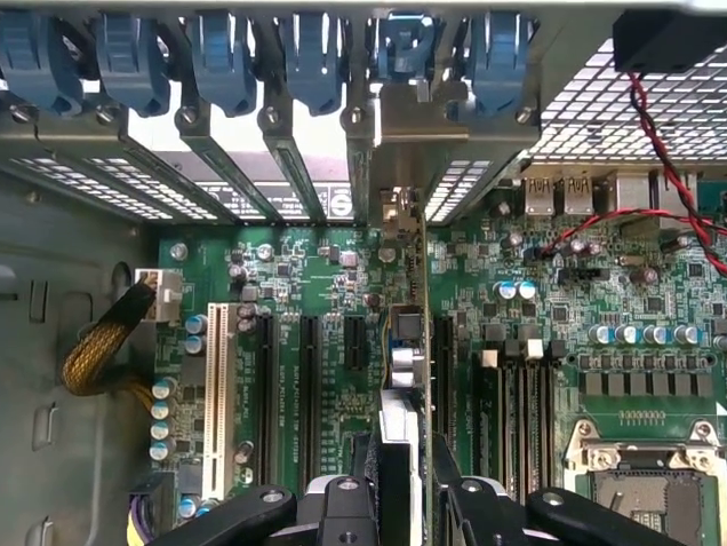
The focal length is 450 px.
Which of the motherboard at pixel 639,286 and the blue retention clips at pixel 222,57 is at the front, depth-wise? Answer: blue retention clips
Could you work out the distance between the motherboard at pixel 639,286 and the blue retention clips at pixel 222,57? Give it in cm. Roughly is fine. Answer: 21
point 640,378 vs point 545,24, which is further away Answer: point 640,378
Which of the two, point 144,123 or point 271,167, is further from the camera? Answer: point 271,167
nearer the camera? point 357,132 or point 165,455 Answer: point 357,132
